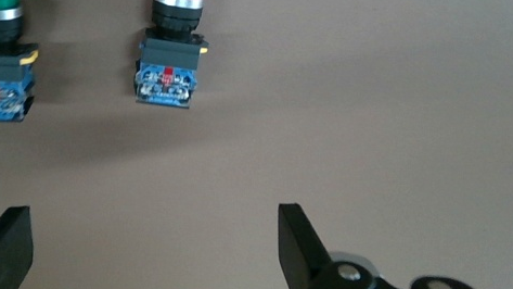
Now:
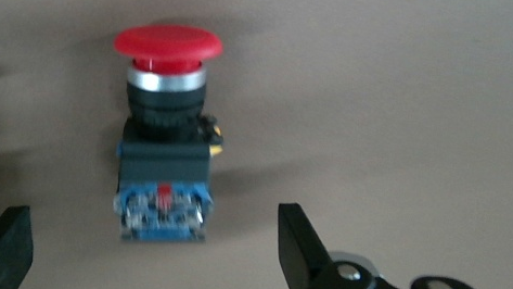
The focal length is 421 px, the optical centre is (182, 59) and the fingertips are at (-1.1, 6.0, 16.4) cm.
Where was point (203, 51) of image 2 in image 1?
out of view
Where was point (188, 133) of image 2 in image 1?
[187, 37]
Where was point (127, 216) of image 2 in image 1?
[142, 85]
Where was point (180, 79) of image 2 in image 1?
[188, 1]
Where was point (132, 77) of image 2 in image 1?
out of view
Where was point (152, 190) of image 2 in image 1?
[161, 70]
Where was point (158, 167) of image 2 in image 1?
[166, 55]
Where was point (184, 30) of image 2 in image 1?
out of view
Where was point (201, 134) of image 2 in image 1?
[194, 41]
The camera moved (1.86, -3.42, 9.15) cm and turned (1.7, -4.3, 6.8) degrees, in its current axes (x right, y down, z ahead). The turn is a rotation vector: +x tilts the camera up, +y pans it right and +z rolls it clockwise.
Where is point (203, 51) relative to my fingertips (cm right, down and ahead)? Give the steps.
Same point in image 1: out of view, so can't triangulate
Depth by eye: about 14.8 cm
Right of the camera = (x - centre x) * depth / focal length = (203 - 182) * 14.8 / 421 = 0.7 cm
Down from the camera = (y - centre y) * depth / focal length = (51 - 59) * 14.8 / 421 = -0.3 cm
Offset = (right, down, depth) - fingertips = (0.7, -0.3, 14.8) - (-1.1, 6.0, 16.4) = (1.8, -6.3, -1.6) cm
Between the fingers? no
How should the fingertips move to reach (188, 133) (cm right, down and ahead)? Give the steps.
Same point in image 1: (187, 37)
Lens distortion: small
With the camera's turn undone = (187, 37) rotated by (-1.7, 4.3, -6.8) degrees = (217, 47)
Parallax in y = 47 - 133 = -86 px
Pixels from centre = 47 - 59 = -12 px
Depth = (focal length * move down - pixels from centre * move ahead) / parallax = (421 * (-3.42) - (-12) * 9.15) / (-86) = (-1439.82 - (-109.8)) / (-86) = -1330.02 / (-86) = 15.5 cm
Right of the camera = (x - centre x) * depth / focal length = (188 - 182) * 15.5 / 421 = 0.2 cm
Down from the camera = (y - centre y) * depth / focal length = (133 - 59) * 15.5 / 421 = 2.7 cm
Offset = (right, down, depth) - fingertips = (0.2, 2.7, 15.5) - (-1.1, 6.0, 16.4) = (1.3, -3.3, -0.9) cm
Between the fingers? no
